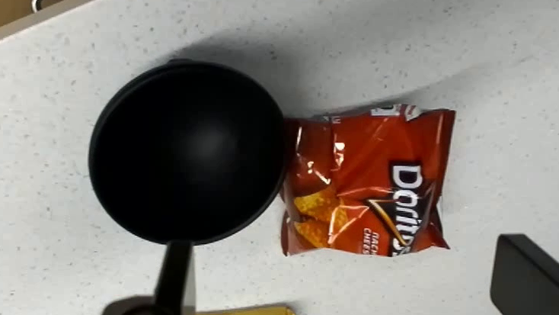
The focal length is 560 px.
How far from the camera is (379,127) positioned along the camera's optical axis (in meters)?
0.387

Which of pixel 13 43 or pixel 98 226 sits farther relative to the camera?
pixel 98 226

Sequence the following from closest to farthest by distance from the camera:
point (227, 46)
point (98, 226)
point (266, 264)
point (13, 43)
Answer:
1. point (13, 43)
2. point (227, 46)
3. point (98, 226)
4. point (266, 264)

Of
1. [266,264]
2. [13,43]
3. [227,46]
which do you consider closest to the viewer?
[13,43]

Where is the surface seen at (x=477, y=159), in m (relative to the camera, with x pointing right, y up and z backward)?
(0.162, -0.002, -0.477)

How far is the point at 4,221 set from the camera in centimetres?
38.6

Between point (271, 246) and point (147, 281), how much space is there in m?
0.107

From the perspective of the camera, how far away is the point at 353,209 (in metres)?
0.396

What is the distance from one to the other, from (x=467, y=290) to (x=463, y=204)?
0.111 meters

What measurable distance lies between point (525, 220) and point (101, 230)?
0.380m

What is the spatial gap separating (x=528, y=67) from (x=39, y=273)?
40.5 centimetres

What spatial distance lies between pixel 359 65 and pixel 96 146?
19.0cm

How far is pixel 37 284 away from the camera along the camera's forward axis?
41.9 centimetres

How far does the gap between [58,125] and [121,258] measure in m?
0.121

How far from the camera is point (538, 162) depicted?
49.8 cm

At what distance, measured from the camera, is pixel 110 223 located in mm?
410

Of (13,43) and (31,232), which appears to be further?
(31,232)

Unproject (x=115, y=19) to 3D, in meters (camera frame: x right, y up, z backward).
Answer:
(-0.101, 0.084, -0.345)

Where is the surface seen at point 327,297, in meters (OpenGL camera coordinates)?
(0.043, -0.130, -0.511)

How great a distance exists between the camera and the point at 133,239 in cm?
42.3

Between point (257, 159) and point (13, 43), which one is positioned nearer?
point (13, 43)

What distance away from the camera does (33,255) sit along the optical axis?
0.405 metres

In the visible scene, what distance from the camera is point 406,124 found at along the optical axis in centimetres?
38.5
